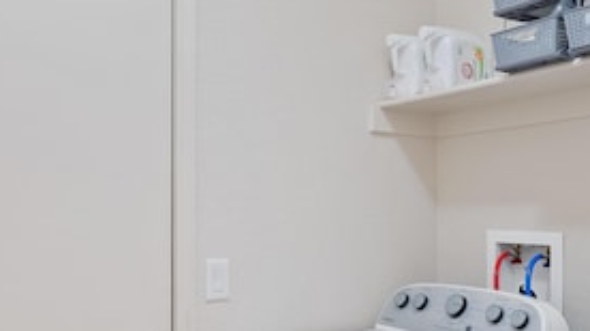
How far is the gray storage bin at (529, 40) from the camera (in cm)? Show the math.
Endpoints: (492, 55), (566, 36)
Actual size ≈ 18.5 cm
Size in pixels = sqrt((566 - 492)^2 + (55 - 36)^2) = 76 px
Focal length ≈ 650 px
Depth = focal length * actual size / size in pixels = 650 * 18.5 / 76 = 158.2 cm
